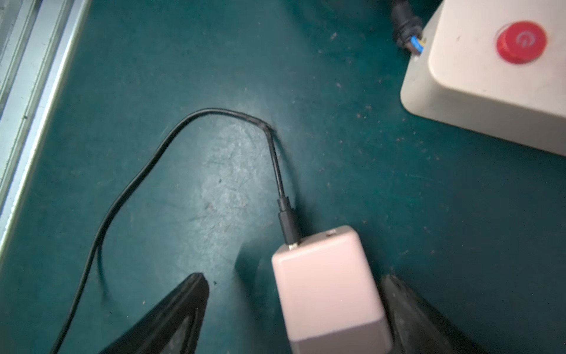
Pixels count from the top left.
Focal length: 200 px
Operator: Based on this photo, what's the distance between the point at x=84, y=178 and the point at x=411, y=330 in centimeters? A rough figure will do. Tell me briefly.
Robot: Looks like 20 centimeters.
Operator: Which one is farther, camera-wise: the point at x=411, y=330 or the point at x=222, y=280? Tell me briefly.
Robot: Looks like the point at x=222, y=280.
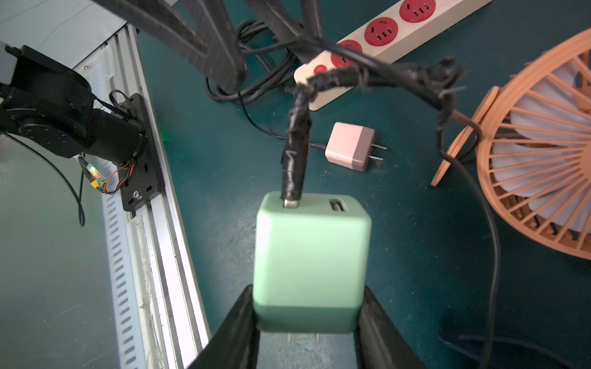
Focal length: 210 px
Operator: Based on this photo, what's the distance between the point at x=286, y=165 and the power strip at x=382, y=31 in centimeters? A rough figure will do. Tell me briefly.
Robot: Looks like 26 centimeters.
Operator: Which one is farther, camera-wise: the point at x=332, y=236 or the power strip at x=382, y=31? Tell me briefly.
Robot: Looks like the power strip at x=382, y=31.
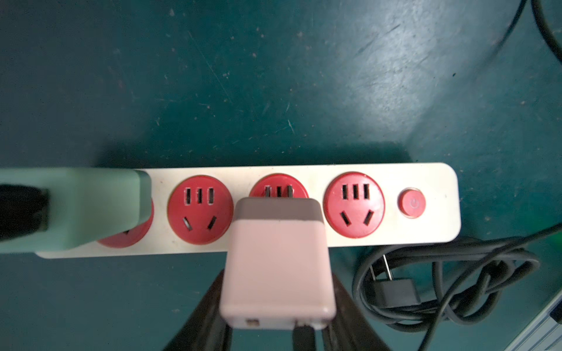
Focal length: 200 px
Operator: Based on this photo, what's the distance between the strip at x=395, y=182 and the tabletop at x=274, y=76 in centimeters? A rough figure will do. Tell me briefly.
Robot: Looks like 10 centimeters.
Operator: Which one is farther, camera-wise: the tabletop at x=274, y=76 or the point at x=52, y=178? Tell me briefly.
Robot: Looks like the tabletop at x=274, y=76.
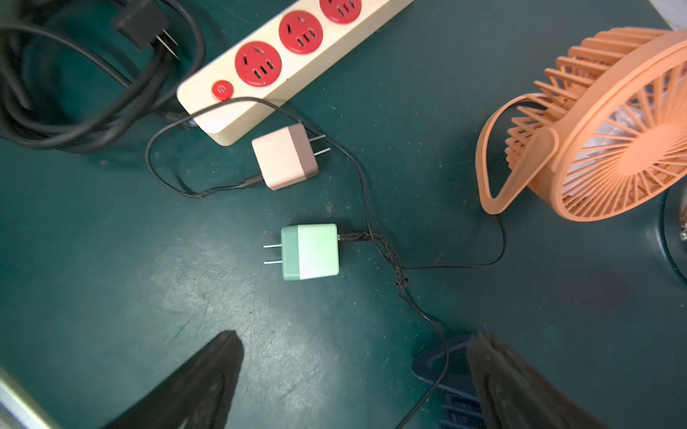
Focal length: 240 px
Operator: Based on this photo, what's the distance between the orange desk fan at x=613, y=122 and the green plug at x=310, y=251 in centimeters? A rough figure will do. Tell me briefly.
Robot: Looks like 22 centimeters.
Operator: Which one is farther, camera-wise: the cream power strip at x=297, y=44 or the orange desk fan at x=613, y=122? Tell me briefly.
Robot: Looks like the cream power strip.
